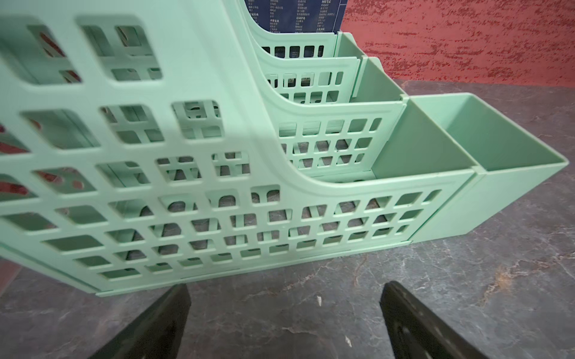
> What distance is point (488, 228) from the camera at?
~19.6 cm.
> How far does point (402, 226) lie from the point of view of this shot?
~16.5 cm.
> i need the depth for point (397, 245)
~18.0 cm.
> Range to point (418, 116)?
~15.8 cm.
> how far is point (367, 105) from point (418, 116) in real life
~4.0 cm.
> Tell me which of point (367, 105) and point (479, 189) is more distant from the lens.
Point (367, 105).
